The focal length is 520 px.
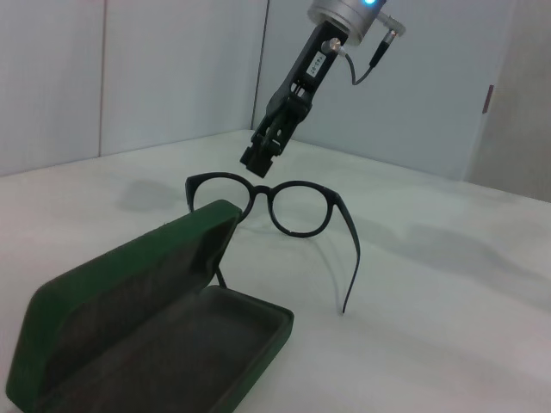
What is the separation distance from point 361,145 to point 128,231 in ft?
1.729

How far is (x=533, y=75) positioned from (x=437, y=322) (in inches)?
37.01

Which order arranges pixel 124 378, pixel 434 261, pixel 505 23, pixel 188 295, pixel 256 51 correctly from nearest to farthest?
1. pixel 124 378
2. pixel 188 295
3. pixel 434 261
4. pixel 505 23
5. pixel 256 51

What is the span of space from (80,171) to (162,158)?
4.98 inches

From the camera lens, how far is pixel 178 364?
0.283 m

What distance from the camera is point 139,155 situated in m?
0.693

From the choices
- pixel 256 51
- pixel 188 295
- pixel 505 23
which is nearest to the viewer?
pixel 188 295

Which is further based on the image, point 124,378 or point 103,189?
point 103,189

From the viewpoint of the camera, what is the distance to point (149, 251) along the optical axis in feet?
0.843

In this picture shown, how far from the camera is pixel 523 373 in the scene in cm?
34.8

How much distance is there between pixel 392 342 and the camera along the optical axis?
0.359 metres

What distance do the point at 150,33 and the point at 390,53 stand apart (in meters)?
0.383

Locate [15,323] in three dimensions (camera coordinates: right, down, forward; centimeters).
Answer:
(-15.2, 6.8, 31.7)

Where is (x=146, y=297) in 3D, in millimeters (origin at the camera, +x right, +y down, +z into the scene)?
(-65, 47, 278)

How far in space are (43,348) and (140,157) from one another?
49.4 cm

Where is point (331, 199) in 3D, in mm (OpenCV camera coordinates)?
(58, -9, 493)

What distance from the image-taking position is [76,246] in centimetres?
42.3

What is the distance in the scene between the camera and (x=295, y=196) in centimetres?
63.4

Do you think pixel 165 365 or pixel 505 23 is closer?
pixel 165 365

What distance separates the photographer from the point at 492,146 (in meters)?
1.230

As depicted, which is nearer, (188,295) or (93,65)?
(188,295)

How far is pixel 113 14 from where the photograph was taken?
0.595 m

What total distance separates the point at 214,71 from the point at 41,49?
0.323 m
